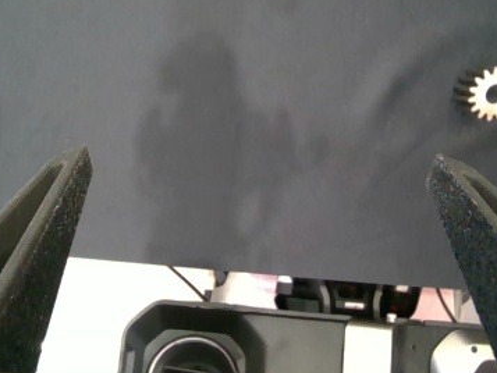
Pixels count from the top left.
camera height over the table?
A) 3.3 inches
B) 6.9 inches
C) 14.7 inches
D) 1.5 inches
C
